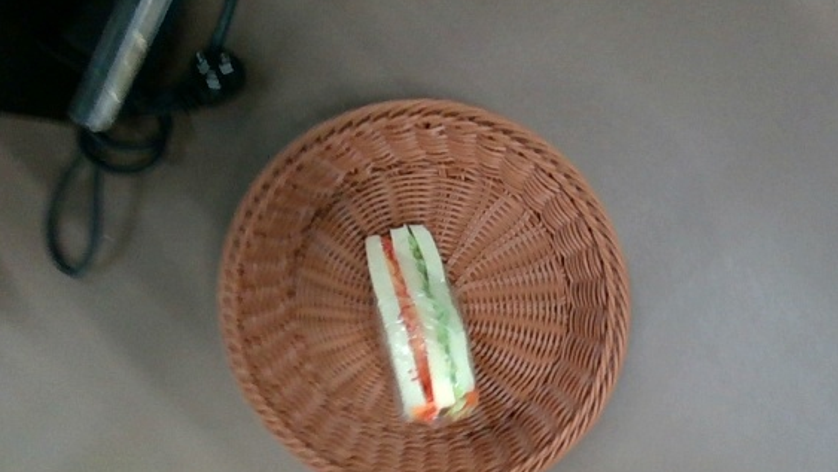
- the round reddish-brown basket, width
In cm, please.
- Approx. 28.8 cm.
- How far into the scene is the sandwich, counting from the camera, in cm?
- Approx. 36.8 cm.
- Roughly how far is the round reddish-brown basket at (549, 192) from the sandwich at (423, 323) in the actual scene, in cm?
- Approx. 12.7 cm.
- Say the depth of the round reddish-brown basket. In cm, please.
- Approx. 40.0 cm.
